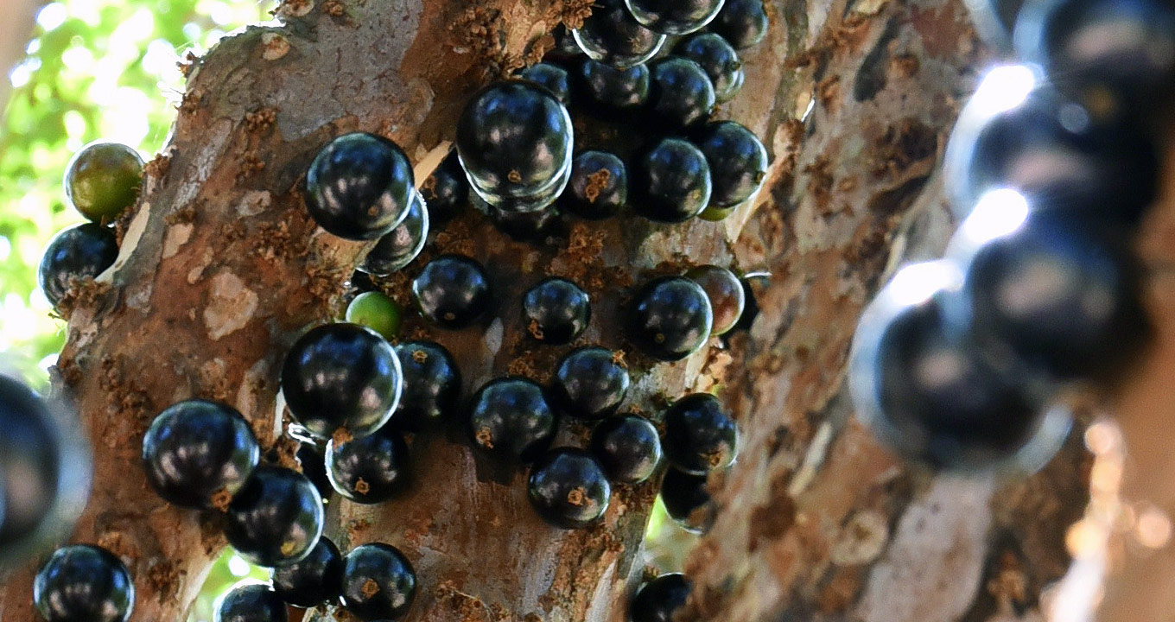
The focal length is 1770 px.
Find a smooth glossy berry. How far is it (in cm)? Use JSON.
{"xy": [516, 145], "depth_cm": 35.6}
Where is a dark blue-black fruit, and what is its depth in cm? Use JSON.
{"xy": [341, 380], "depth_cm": 33.7}
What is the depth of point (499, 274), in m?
0.411
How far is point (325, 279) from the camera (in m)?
0.352
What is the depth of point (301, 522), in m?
0.342
